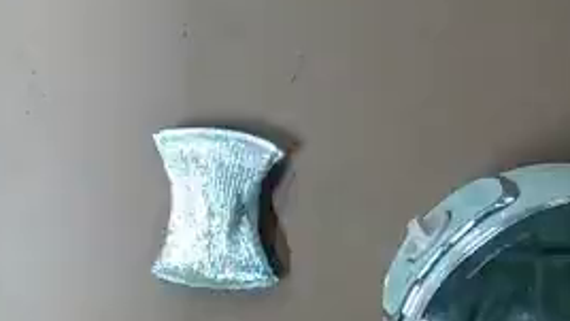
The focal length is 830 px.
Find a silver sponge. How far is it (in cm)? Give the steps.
Position in the image: (218, 209)
Edge pixels: (209, 289), (220, 129)
Size in the image = sqrt((220 - 209)^2 + (289 - 129)^2) = 160 px
Physical size ≈ 11.9 cm
Depth = focal length * physical size / size in the image = 830 * 11.9 / 160 = 61.7 cm
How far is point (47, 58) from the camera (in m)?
0.600
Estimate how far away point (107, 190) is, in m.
0.615
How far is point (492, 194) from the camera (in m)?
0.525
